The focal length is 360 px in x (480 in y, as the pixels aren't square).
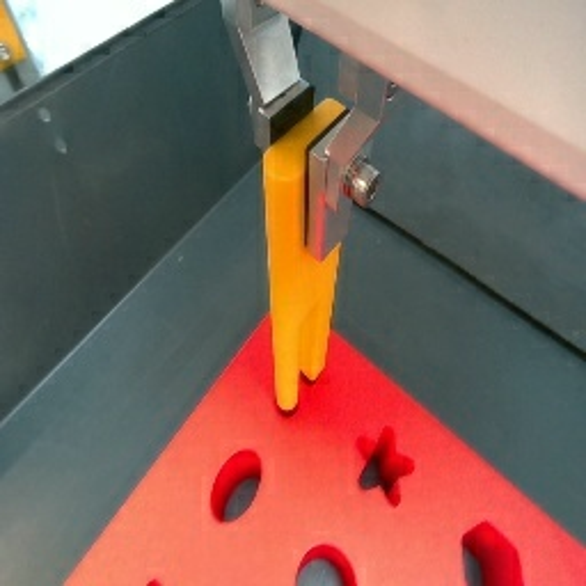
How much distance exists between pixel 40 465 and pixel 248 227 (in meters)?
0.246

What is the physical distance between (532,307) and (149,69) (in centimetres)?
38.3

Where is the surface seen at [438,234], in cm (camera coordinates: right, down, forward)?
(15.5, -4.5, 36.3)

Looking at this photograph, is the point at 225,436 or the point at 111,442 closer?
the point at 225,436

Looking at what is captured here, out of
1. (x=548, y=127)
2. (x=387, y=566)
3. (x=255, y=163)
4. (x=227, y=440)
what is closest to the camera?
(x=548, y=127)

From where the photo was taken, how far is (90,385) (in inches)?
12.15

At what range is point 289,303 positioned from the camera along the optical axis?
0.550 ft

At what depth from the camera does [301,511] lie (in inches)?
8.54

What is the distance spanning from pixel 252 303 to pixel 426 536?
20.6cm

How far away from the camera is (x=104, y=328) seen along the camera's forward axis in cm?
33.5

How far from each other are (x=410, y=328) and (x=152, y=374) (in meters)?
0.236

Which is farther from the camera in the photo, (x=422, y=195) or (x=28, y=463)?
(x=422, y=195)

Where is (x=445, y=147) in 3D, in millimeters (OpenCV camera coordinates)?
(156, -107, 349)

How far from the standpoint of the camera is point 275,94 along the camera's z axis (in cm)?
12.4

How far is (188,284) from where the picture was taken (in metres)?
0.358

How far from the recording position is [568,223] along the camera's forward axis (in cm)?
30.5

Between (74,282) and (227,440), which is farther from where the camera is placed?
(74,282)

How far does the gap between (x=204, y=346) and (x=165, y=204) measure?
12.0 centimetres

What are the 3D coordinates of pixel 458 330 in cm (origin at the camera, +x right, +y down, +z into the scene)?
(16.0, 2.6, 33.0)

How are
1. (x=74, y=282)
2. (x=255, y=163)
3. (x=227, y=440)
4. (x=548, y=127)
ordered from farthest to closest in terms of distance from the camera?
(x=255, y=163)
(x=74, y=282)
(x=227, y=440)
(x=548, y=127)

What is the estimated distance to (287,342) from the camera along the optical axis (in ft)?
0.614

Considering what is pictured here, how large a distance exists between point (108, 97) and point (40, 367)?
184mm

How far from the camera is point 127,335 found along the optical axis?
0.332 m
